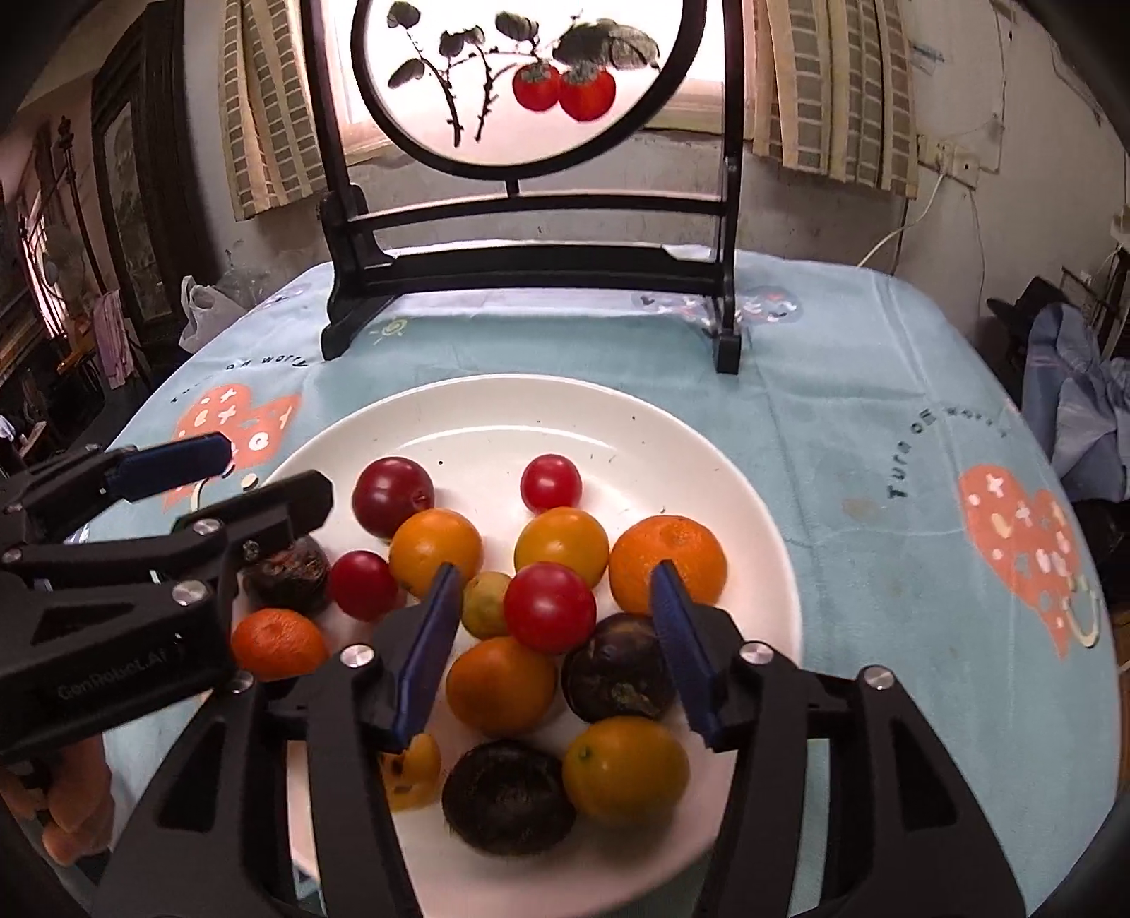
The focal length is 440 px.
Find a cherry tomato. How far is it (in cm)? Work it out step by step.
Position in the image: (551, 482)
Edges: (520, 488), (581, 477)
Size in the image = sqrt((581 - 520)^2 + (488 - 477)^2) = 62 px
Real size: about 2.8 cm
Distance from the camera = focal length * real size / size in the image = 440 * 2.8 / 62 = 19.9 cm
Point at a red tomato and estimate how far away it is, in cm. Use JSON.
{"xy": [549, 608], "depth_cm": 12.3}
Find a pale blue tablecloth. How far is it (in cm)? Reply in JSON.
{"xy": [883, 424], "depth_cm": 22.4}
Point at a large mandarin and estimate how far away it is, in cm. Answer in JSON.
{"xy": [698, 553], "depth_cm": 14.6}
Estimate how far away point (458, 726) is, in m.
0.14
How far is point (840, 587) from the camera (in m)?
0.16
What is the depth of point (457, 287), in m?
0.36
